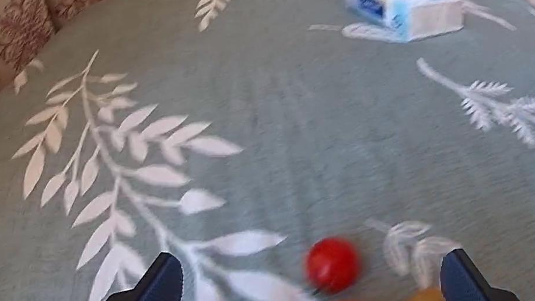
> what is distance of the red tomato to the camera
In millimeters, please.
163 mm
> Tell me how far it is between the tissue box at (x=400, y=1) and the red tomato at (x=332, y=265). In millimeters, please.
290 mm
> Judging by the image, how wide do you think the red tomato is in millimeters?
28 mm
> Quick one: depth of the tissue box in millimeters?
342 mm
